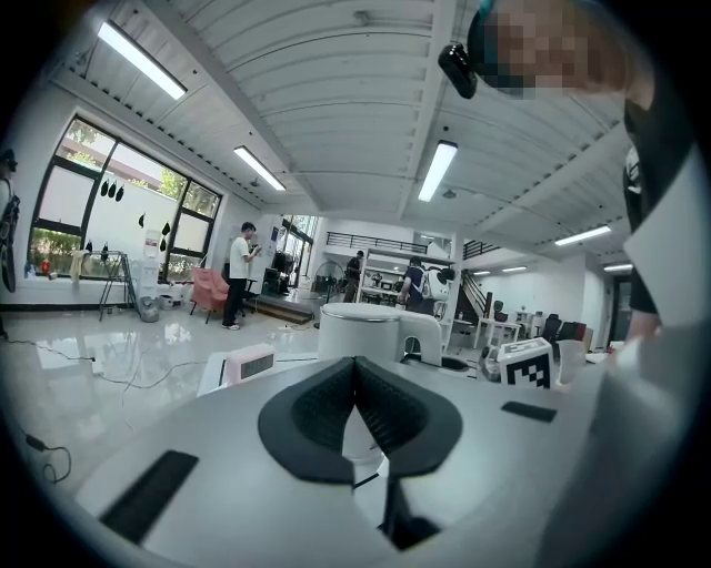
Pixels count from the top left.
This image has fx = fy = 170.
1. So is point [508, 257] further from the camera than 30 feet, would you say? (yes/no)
no
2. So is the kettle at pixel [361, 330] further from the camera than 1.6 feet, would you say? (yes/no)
no
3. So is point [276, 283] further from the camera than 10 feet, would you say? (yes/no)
yes
